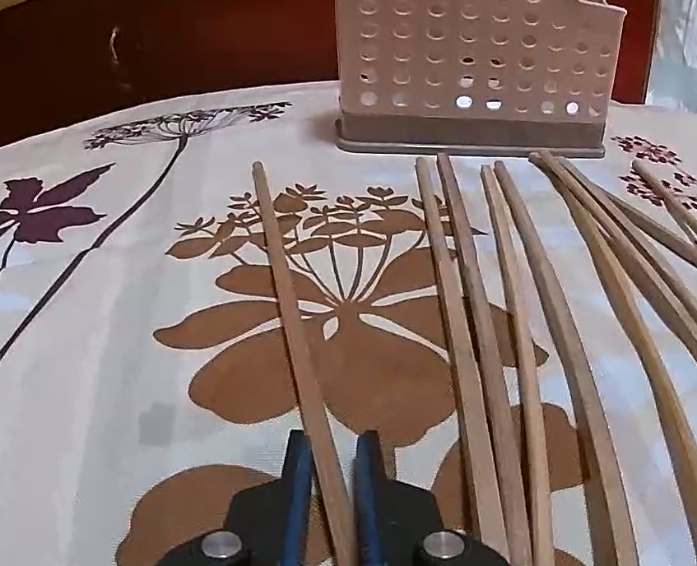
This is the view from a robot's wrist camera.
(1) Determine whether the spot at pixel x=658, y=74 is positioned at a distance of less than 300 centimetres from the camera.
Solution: Yes.
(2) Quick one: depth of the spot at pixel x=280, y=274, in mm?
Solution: 199 millimetres.
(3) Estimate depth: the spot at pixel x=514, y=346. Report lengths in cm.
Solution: 16.4 centimetres.
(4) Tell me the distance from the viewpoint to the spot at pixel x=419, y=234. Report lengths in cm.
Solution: 22.4 centimetres.
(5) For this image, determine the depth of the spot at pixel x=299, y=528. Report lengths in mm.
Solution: 78 millimetres.
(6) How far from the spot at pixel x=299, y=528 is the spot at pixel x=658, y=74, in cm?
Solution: 161.1 centimetres.
